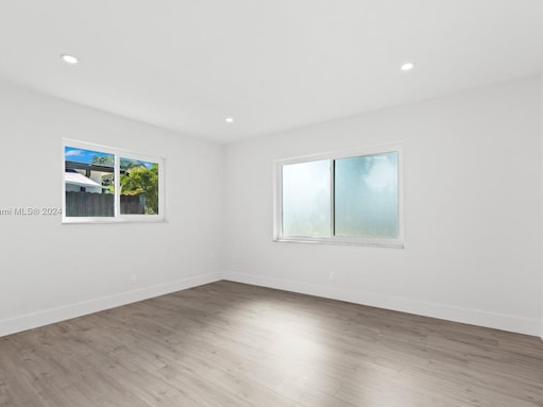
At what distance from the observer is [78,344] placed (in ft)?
8.88

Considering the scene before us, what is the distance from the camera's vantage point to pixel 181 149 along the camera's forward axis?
491cm

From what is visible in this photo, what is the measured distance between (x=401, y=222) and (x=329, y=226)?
1062 millimetres

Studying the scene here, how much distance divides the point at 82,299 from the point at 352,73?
412 centimetres

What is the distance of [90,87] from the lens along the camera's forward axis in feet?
10.4

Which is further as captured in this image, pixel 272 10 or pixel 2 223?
pixel 2 223

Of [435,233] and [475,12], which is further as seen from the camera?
[435,233]

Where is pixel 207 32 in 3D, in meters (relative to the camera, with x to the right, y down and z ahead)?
(-0.50, -1.32, 2.27)

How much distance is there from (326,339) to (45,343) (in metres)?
2.76

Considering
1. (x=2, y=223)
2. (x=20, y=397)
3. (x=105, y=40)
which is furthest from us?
(x=2, y=223)

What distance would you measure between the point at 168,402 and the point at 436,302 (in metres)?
3.10

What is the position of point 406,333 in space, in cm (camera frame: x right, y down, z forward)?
(141, 136, 301)

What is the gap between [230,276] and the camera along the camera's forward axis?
548cm

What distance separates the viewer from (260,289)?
481cm

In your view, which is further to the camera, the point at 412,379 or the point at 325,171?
the point at 325,171

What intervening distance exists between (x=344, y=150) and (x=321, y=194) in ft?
2.63

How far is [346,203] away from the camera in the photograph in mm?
4367

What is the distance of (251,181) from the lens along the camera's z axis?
5.32 metres

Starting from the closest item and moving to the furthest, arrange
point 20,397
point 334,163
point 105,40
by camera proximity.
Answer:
point 20,397, point 105,40, point 334,163

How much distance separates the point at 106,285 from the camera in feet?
12.6

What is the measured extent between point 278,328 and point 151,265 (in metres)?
2.34

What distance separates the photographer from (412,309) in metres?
3.59

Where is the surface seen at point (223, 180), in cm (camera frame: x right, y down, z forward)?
(-95, -45, 569)
